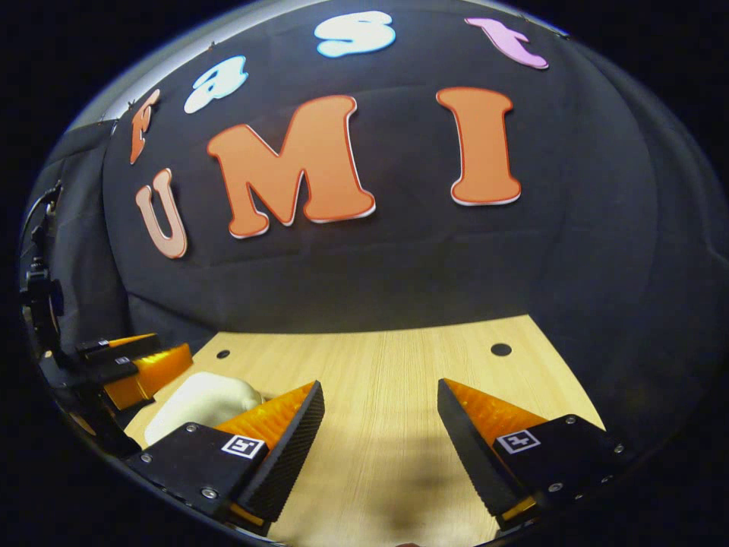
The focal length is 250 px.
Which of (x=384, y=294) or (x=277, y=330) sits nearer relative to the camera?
(x=384, y=294)

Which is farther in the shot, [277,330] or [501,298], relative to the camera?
[277,330]

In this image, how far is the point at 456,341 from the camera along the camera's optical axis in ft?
1.896

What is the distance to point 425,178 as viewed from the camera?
17.11 inches

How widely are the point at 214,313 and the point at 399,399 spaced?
639 mm

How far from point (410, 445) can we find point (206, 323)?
76.6cm

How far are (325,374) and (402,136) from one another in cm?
61.8

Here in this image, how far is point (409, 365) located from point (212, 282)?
0.603 meters

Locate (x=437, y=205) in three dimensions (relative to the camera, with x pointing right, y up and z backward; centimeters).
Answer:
(14.6, 15.7, -46.2)

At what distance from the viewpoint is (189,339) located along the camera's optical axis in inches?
29.40

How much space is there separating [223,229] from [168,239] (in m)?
0.231

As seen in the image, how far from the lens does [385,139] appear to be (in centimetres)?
39.8

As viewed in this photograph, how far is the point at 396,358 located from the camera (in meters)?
0.564

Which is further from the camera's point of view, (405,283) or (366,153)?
(405,283)

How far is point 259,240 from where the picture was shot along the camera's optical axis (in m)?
0.536

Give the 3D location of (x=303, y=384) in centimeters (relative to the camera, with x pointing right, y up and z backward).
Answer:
(-14.9, -30.2, -51.8)

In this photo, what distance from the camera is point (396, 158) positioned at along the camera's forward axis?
417mm

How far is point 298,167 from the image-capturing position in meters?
0.434

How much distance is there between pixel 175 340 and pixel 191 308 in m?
0.258

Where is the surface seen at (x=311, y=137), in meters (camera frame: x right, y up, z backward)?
(-0.105, 0.303, -0.400)

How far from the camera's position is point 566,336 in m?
0.551

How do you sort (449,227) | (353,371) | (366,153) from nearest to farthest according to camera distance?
(366,153)
(449,227)
(353,371)

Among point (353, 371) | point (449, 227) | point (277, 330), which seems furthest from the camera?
point (277, 330)
